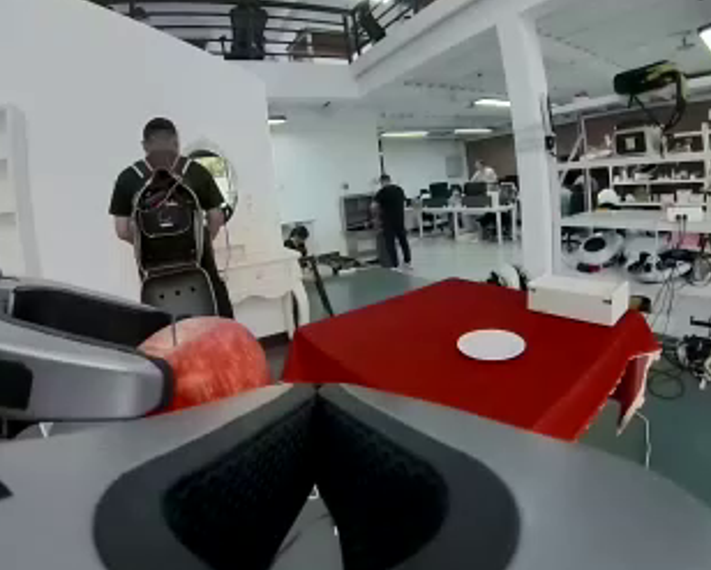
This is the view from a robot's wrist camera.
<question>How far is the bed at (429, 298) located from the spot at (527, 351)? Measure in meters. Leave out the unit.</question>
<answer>No bed in this image</answer>
<question>At which pixel can you see the plate, and how far away, in meters?</question>
<answer>(492, 345), 0.81 m</answer>
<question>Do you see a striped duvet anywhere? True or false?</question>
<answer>False</answer>
<question>Depth to the spot at (601, 81), please. Measure in meters. Leave out the unit.</question>
<answer>4.51</answer>
<question>Give the pixel coordinates of the apple.</question>
<answer>(208, 363)</answer>
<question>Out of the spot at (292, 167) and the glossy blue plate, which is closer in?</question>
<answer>Can't see any glossy blue plate</answer>
